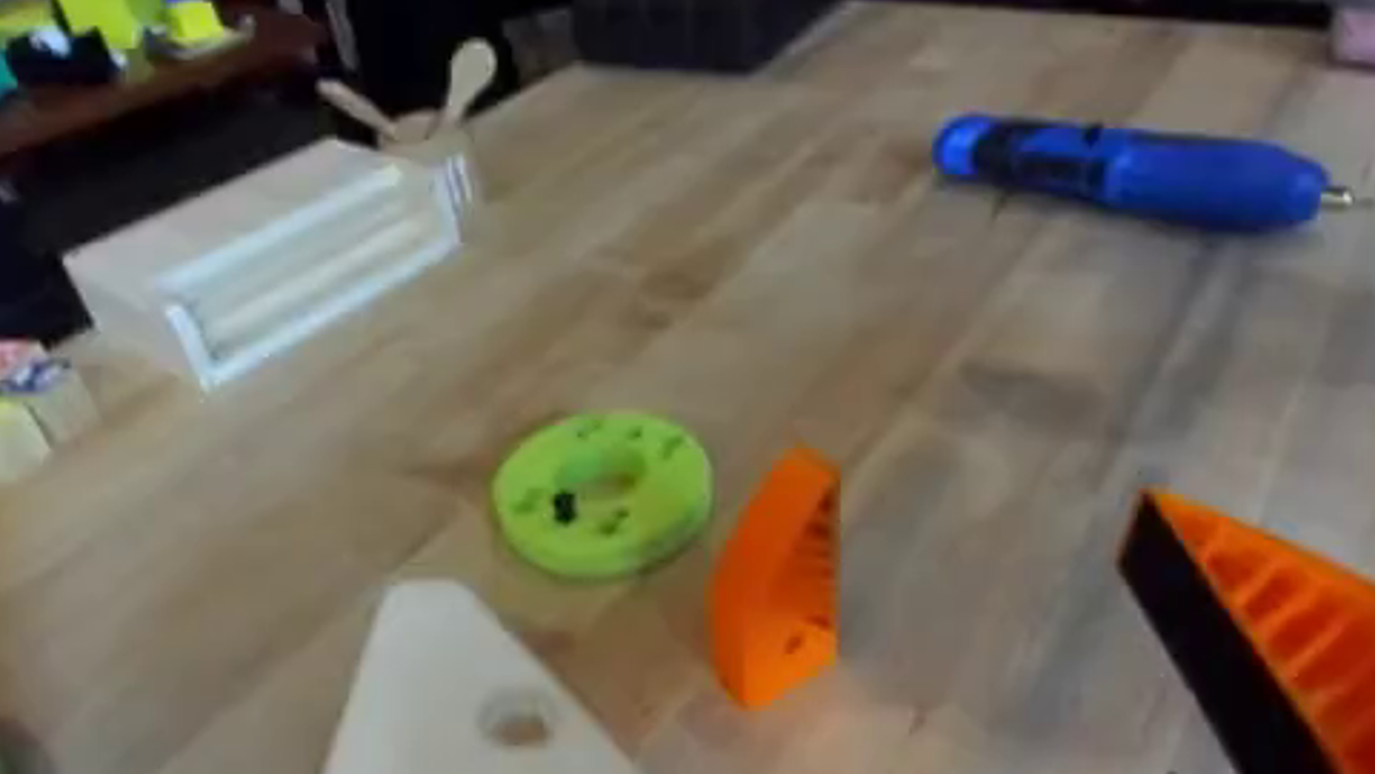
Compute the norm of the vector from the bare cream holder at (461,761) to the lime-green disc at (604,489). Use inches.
13.5 in
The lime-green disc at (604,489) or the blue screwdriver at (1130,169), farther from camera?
the blue screwdriver
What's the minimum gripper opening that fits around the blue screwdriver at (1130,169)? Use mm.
48 mm
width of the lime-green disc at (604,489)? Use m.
0.091 m
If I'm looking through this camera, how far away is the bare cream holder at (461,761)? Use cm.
10.3 cm
